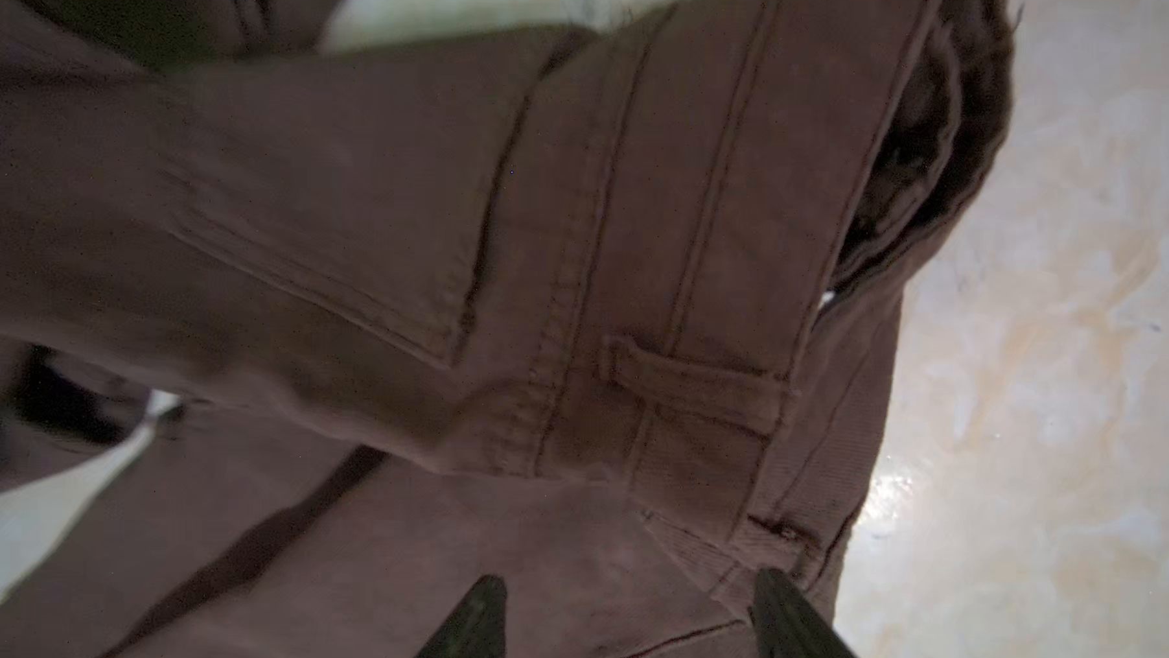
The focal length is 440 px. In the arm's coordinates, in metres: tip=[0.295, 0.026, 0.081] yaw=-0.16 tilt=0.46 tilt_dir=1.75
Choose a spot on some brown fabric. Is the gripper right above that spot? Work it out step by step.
Brown fabric: at (460, 254)
Going straight down, the gripper lands at: (650, 523)
Offset right in the picture ≈ -0.058 m
Offset up in the picture ≈ 0.081 m
Picture right, in the arm's axes = (cos(yaw), sin(yaw)) = (cos(-0.16), sin(-0.16)) = (0.987, -0.159)
Picture up, in the arm's axes = (-sin(yaw), cos(yaw)) = (0.159, 0.987)
Move = offset right × picture right + offset up × picture up = -0.058 × (0.987, -0.159) + 0.081 × (0.159, 0.987) = (-0.044, 0.089) m
Target = tip + move = (0.295, 0.026) + (-0.044, 0.089) = (0.251, 0.115) m
Distance to move = √((-0.044)² + 0.089²) = 0.099 m
Lined up (within 0.02 m)? 0.099 ≥ 0.02, so no
